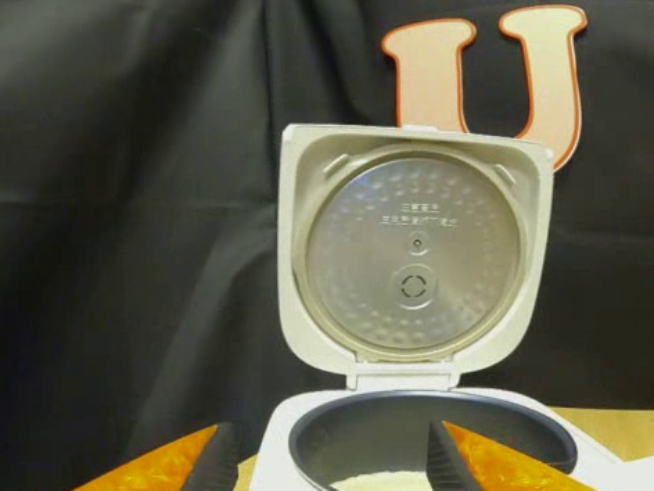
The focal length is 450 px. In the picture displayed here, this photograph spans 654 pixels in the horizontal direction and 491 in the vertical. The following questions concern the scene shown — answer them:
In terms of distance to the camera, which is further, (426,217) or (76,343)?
(76,343)

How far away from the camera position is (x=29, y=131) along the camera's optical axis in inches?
20.50

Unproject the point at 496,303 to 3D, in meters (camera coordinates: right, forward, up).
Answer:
(0.165, 0.407, -0.064)

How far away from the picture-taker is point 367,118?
0.841 metres

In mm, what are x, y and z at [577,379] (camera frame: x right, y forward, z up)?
(411, 617, -252)

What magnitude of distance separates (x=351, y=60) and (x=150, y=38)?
1.341ft

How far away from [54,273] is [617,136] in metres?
0.848

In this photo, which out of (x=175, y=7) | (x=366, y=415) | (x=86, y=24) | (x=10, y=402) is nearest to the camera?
(x=366, y=415)

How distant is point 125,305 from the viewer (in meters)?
0.672

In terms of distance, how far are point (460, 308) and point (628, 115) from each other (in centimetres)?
41.5

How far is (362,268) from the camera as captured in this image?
0.406 m

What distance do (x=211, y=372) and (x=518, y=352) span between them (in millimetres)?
545

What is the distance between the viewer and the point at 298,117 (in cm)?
93.1

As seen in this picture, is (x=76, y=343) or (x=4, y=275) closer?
(x=4, y=275)

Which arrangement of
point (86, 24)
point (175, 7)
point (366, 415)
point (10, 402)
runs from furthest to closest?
point (175, 7) > point (86, 24) > point (10, 402) > point (366, 415)

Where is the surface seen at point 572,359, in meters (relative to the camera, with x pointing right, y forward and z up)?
(0.395, 0.613, -0.210)

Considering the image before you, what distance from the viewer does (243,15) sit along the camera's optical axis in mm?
915

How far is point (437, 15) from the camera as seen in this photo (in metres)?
0.679

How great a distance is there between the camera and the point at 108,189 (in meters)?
0.648

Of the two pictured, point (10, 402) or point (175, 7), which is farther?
point (175, 7)

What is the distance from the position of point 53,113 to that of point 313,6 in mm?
658

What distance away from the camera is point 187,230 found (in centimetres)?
77.7

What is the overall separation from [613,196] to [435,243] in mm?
342
